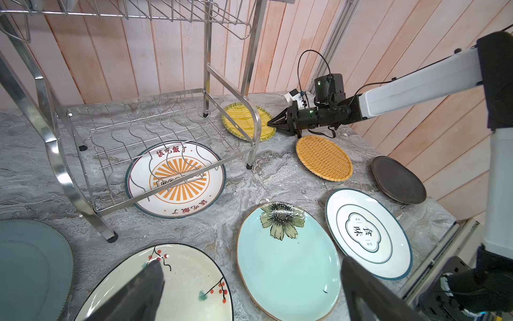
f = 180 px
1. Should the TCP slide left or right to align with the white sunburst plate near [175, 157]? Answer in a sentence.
For alignment with the white sunburst plate near [175, 157], the direction of travel is left.
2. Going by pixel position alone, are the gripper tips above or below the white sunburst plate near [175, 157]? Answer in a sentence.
In the camera image, the gripper tips are below the white sunburst plate near [175, 157].
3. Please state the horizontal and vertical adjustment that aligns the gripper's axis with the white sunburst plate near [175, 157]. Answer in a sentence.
The in-plane displacement from the gripper axis to the white sunburst plate near [175, 157] amounts to 18.6 centimetres left and 9.6 centimetres down.
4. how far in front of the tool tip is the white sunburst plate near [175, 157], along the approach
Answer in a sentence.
Moving straight along its axis, the tool tip reaches the level of the white sunburst plate near [175, 157] after 33.4 centimetres.
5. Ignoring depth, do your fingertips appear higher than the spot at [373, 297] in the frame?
Yes.
